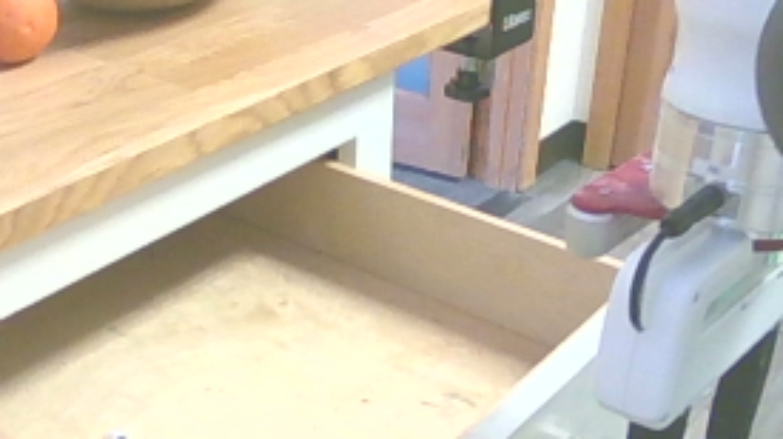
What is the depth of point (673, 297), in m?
0.46
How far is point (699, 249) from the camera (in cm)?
47.7
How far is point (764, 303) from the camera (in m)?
0.54
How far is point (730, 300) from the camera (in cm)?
50.7
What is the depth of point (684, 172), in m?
0.50
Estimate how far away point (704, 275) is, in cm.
46.5
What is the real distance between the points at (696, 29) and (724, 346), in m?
0.14
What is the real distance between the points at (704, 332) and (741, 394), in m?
0.14
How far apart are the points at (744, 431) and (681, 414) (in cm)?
11.6
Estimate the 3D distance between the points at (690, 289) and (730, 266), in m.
0.04
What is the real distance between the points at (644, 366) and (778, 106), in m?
0.14
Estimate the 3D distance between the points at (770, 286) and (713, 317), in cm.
6.6
